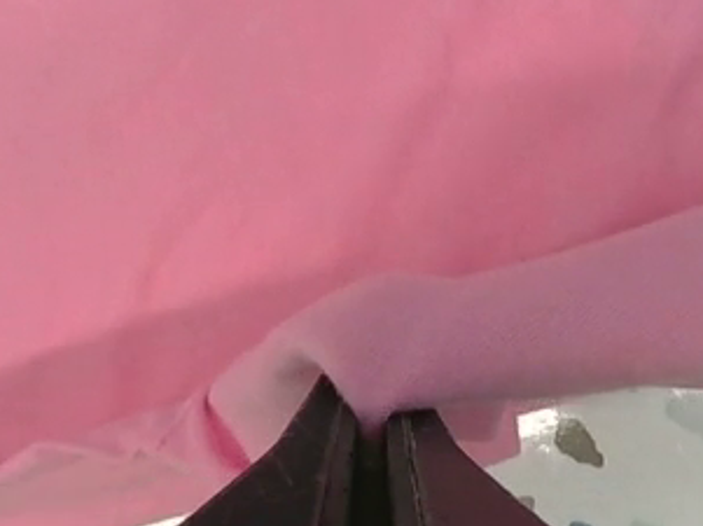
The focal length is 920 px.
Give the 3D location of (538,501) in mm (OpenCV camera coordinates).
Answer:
(62, 78, 298)

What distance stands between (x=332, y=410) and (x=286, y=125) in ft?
0.62

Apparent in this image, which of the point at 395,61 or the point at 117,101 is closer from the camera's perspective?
the point at 395,61

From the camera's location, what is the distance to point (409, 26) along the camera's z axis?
0.29 meters

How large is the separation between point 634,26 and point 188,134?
0.14m

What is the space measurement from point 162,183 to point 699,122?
0.567 feet

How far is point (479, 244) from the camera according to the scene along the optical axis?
29.1 centimetres

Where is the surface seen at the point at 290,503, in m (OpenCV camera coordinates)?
(-0.006, 0.024, 0.090)

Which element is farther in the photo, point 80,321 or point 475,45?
point 80,321

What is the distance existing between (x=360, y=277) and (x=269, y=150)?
0.05m

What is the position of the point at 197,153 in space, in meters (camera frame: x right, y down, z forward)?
(-0.051, -0.036, 0.308)

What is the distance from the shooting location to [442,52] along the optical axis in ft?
0.94

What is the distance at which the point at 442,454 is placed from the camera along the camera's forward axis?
0.343 ft

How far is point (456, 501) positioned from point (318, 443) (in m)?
0.02

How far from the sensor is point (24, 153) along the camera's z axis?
0.32m

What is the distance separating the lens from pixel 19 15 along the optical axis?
1.033 ft

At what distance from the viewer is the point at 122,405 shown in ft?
1.07

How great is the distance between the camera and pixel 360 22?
0.29 m

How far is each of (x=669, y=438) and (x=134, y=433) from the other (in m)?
0.18

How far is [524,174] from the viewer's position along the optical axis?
0.29 m
